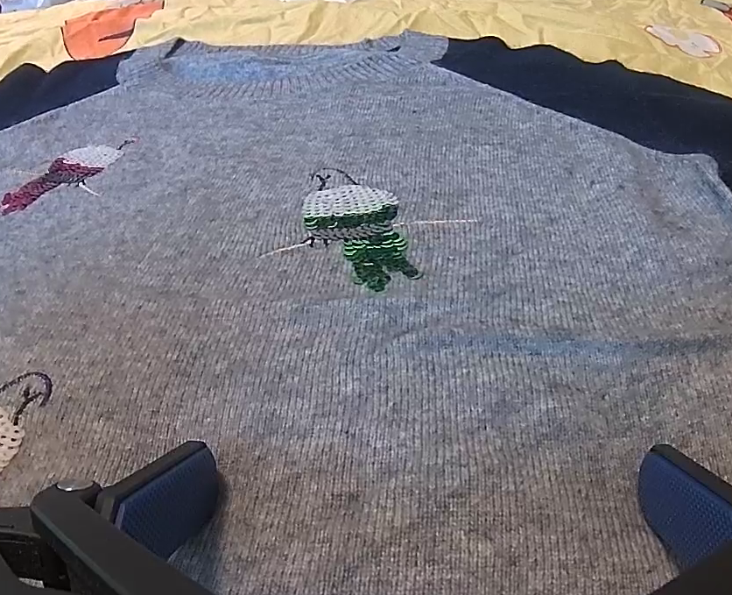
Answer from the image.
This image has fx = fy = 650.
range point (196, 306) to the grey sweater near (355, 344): 5.2 cm.
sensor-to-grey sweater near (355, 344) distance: 17.8 cm.
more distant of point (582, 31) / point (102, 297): Point (582, 31).
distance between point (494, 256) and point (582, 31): 28.1 cm.
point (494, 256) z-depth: 20.7 cm.
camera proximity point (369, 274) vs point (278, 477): Point (278, 477).
